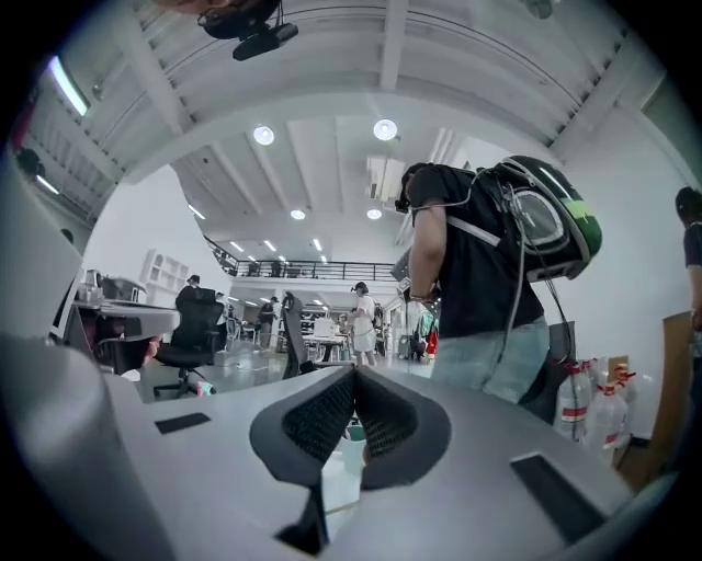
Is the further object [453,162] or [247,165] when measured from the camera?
[247,165]

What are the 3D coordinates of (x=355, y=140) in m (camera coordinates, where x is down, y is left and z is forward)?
(-4.407, -0.057, 4.234)

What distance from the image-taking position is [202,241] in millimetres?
3583

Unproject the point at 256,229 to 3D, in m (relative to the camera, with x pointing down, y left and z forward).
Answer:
(-2.594, 4.809, 7.256)

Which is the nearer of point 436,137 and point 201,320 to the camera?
point 201,320

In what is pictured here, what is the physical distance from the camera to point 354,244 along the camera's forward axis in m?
7.352

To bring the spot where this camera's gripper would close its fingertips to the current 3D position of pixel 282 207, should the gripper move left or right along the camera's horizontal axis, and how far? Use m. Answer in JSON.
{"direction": "left", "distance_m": 3.363}

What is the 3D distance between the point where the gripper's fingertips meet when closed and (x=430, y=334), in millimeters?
4659

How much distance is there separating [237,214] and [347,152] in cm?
630.1

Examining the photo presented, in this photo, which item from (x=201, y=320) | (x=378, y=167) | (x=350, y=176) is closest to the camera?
(x=201, y=320)

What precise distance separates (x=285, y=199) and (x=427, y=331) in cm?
764.6

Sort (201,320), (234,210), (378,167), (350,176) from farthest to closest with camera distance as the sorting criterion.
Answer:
1. (234,210)
2. (350,176)
3. (378,167)
4. (201,320)

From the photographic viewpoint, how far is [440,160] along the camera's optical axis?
340.6 cm

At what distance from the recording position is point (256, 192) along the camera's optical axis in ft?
19.938

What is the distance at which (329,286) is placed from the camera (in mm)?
6780

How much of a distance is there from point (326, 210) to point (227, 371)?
7260mm

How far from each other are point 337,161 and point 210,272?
17.992 ft

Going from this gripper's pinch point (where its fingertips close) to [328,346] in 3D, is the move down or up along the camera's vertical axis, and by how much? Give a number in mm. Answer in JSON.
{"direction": "down", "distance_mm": 620}

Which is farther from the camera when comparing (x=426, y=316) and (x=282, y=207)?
(x=282, y=207)

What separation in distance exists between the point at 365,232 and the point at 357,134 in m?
4.055

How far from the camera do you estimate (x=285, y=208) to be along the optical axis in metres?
7.203

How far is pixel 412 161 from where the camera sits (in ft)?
14.320

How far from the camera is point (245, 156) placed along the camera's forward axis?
441.8 cm

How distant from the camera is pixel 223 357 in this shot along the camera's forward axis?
3.065 metres

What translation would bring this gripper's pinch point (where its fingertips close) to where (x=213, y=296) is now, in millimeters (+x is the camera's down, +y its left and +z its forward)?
(115, 1661, 1511)

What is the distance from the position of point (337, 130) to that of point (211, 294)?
5.394 metres

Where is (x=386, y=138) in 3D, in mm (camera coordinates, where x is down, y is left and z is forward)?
(-3465, -783, 3216)
